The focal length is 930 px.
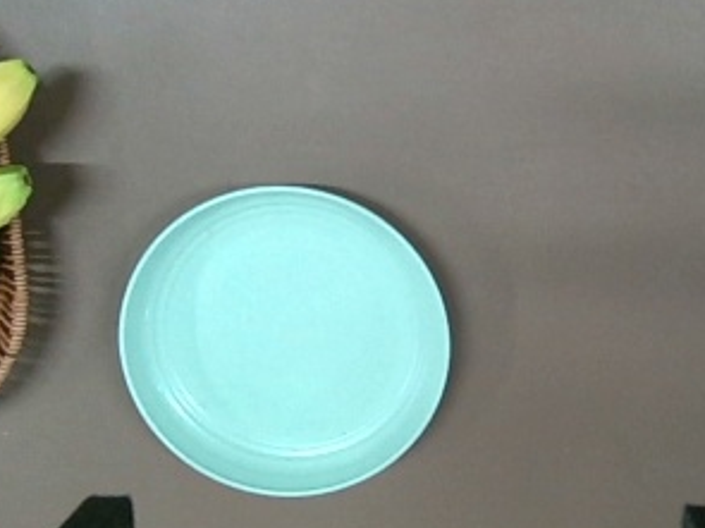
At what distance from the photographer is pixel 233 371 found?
1.974 ft

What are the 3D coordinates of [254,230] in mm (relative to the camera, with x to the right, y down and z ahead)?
(-58, -21, 575)

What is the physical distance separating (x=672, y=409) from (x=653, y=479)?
5.0 centimetres

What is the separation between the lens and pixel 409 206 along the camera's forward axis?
1.859 ft

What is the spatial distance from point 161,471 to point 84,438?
0.175 ft

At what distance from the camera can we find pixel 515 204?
0.56m

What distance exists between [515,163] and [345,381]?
0.569 ft

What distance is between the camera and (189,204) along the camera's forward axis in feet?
1.90

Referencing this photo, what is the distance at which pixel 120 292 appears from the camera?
601 mm

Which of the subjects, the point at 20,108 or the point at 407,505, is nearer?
the point at 20,108

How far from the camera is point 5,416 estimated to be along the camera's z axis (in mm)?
633

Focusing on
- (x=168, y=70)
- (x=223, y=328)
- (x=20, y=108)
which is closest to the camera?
(x=20, y=108)

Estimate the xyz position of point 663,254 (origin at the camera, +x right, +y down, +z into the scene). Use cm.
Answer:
(19.3, -0.6, 55.9)

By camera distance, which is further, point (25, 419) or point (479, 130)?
point (25, 419)

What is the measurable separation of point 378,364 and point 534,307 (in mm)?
104

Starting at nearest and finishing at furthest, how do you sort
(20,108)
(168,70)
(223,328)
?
(20,108) → (168,70) → (223,328)

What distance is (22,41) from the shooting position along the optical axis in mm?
562

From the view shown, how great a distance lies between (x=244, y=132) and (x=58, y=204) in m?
0.12

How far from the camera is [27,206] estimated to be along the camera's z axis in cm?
59.0

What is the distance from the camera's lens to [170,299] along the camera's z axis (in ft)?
1.93

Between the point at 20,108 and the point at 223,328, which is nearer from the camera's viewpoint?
the point at 20,108

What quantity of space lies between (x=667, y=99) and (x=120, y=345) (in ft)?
1.19

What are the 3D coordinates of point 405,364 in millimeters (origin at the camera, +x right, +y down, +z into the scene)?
(34, 62, 586)
